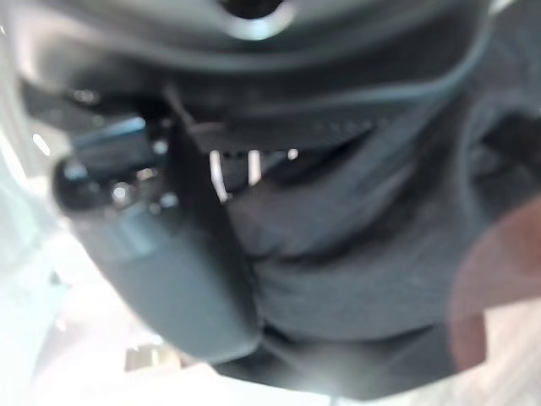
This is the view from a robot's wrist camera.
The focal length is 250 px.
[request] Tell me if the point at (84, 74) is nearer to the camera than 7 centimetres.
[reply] Yes.
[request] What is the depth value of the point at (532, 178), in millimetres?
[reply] 88 millimetres.
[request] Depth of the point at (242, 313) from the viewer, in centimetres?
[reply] 8.9 centimetres.
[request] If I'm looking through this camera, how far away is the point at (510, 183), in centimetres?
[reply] 8.9 centimetres.
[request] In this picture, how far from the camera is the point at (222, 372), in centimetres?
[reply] 13.1 centimetres.
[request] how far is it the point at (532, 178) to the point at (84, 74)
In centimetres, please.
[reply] 13.5 centimetres.
